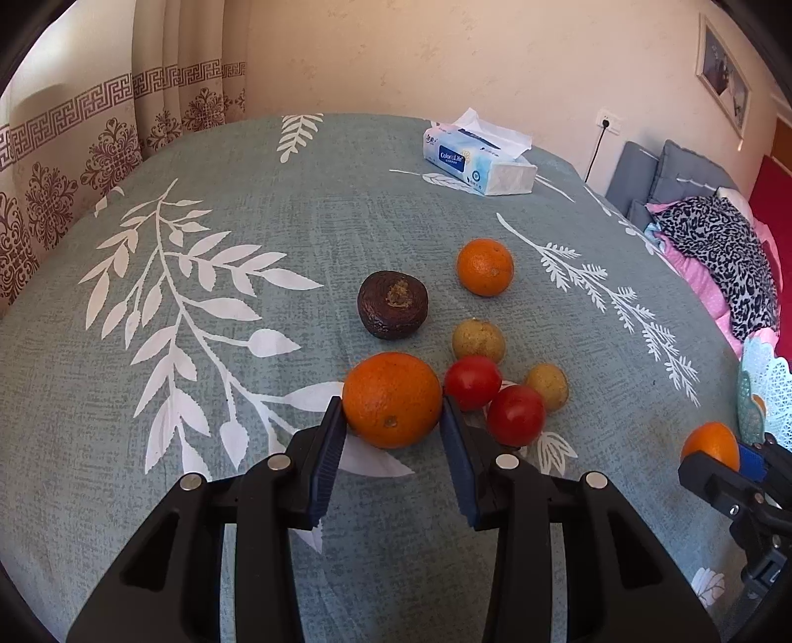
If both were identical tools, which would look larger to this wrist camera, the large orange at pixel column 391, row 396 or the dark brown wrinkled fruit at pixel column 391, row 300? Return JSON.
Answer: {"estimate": "the large orange"}
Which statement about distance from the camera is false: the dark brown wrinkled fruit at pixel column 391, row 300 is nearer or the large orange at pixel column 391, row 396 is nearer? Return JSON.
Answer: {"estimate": "the dark brown wrinkled fruit is nearer"}
